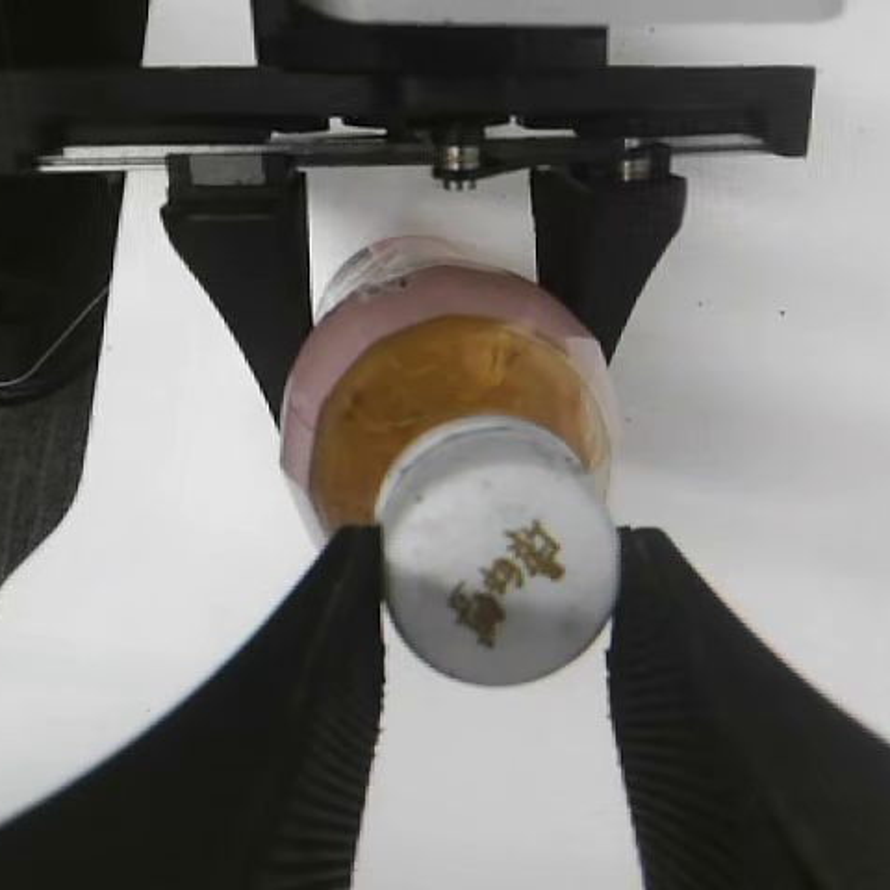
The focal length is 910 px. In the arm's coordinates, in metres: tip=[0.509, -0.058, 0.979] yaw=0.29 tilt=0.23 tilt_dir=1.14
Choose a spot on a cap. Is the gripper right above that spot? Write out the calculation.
Cap: pixel (497, 581)
Spot straight below the gripper: (501, 602)
Error right in the image ~ -0.002 m
Error up in the image ~ 0.010 m
Image right, in the arm's axes = (cos(yaw), sin(yaw)) = (cos(0.29), sin(0.29)) = (0.958, 0.286)
Image up, in the arm's axes = (-sin(yaw), cos(yaw)) = (-0.286, 0.958)
Move = error right * image right + error up * image up = -0.002 * (0.958, 0.286) + 0.010 * (-0.286, 0.958) = (-0.005, 0.009) m
Goal = tip + move = (0.509, -0.058) + (-0.005, 0.009) = (0.504, -0.049) m
Length of the move = sqrt((-0.005)**2 + 0.009**2) = 0.010 m
Lined up (within 0.02 m)? 0.010 < 0.02, so yes
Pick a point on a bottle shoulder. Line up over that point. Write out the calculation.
Bottle shoulder: pixel (453, 397)
Spot straight below the gripper: (501, 602)
Error right in the image ~ -0.003 m
Error up in the image ~ 0.024 m
Image right, in the arm's axes = (cos(yaw), sin(yaw)) = (cos(0.29), sin(0.29)) = (0.958, 0.286)
Image up, in the arm's axes = (-sin(yaw), cos(yaw)) = (-0.286, 0.958)
Move = error right * image right + error up * image up = -0.003 * (0.958, 0.286) + 0.024 * (-0.286, 0.958) = (-0.010, 0.022) m
Goal = tip + move = (0.509, -0.058) + (-0.010, 0.022) = (0.499, -0.036) m
Length of the move = sqrt((-0.010)**2 + 0.022**2) = 0.024 m
Lined up before the move (within 0.02 m)? 0.024 >= 0.02, so no
